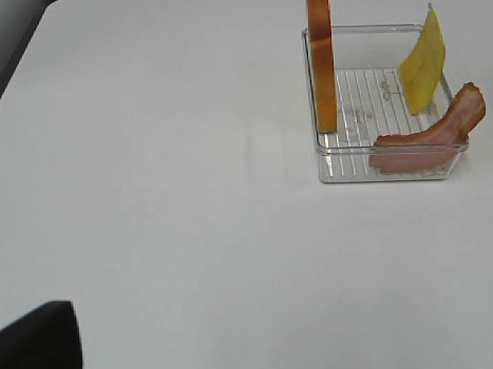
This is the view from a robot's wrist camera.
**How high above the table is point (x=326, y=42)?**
Its height is 10.3 cm.

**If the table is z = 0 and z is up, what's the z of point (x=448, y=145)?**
Its height is 4.5 cm.

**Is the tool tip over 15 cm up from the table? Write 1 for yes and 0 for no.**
1

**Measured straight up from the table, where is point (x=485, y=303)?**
It's 0.0 cm up.

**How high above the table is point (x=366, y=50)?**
Its height is 1.7 cm.

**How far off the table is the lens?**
It's 36.0 cm up.

